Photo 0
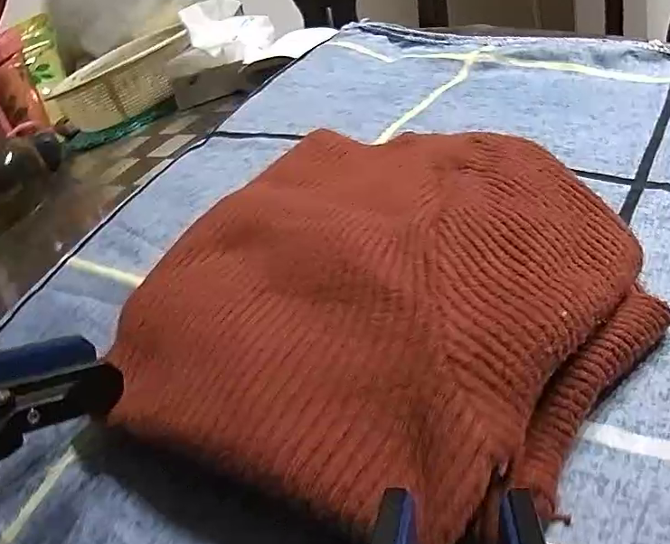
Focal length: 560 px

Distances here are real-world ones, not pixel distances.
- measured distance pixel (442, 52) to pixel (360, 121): 0.140 meters
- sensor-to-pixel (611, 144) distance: 0.289 meters
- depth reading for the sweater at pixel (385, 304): 0.175 meters
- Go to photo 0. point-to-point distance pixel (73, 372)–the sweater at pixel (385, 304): 0.111 meters
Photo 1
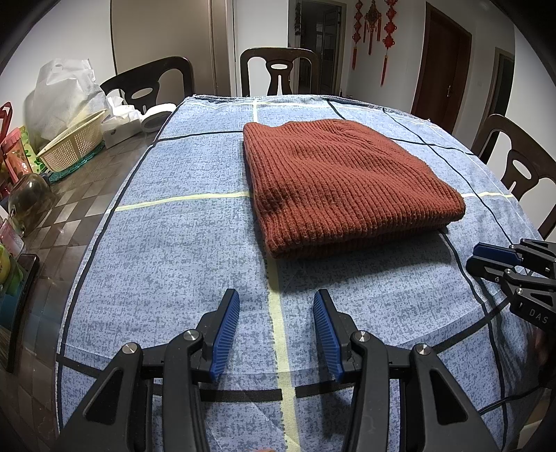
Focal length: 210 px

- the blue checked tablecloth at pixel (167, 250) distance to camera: 0.147 meters
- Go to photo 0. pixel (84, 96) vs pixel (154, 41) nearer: pixel (84, 96)
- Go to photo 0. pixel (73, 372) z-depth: 0.178 meters
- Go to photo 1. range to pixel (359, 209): 0.130 meters
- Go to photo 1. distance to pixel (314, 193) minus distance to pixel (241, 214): -0.032 meters
